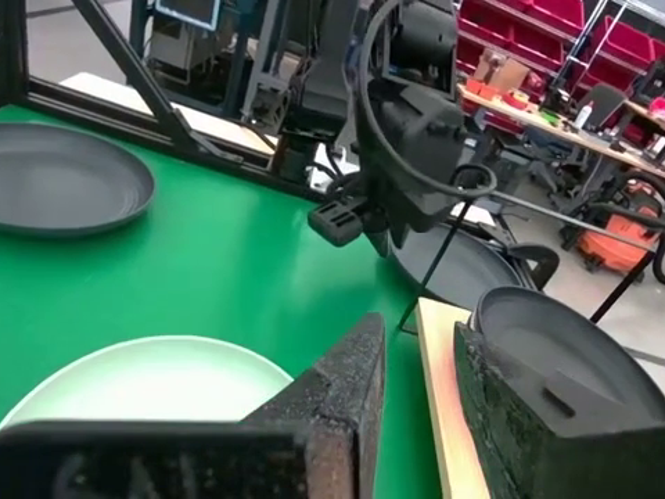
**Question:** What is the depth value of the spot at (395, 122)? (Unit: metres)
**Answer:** 0.351 metres, roughly.

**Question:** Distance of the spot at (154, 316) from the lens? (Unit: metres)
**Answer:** 0.383 metres from the camera.

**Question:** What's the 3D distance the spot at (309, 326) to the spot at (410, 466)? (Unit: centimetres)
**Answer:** 15.3 centimetres or so.

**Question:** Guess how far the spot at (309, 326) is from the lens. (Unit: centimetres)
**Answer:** Close to 43.0 centimetres.

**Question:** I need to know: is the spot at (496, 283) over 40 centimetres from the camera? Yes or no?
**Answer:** Yes.

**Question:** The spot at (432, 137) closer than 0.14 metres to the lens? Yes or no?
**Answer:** No.

